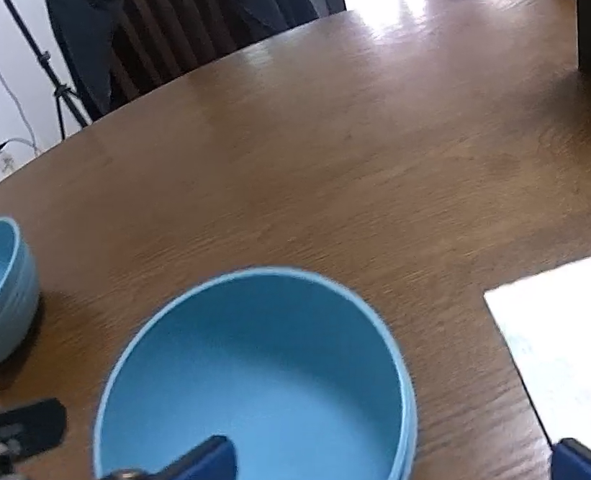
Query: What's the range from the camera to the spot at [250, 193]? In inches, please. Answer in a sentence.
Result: The depth of the spot at [250, 193] is 17.6 in.
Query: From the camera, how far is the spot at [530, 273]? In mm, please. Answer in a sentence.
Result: The spot at [530, 273] has a depth from the camera of 305 mm.
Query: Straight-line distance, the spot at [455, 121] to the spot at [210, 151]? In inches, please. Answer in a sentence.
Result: The actual distance between the spot at [455, 121] and the spot at [210, 151] is close to 9.1 in.
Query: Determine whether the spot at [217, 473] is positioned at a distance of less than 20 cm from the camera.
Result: Yes
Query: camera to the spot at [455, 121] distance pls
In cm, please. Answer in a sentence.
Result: The estimated depth of the spot at [455, 121] from the camera is 42.2 cm.
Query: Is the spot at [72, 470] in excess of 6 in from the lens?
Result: Yes
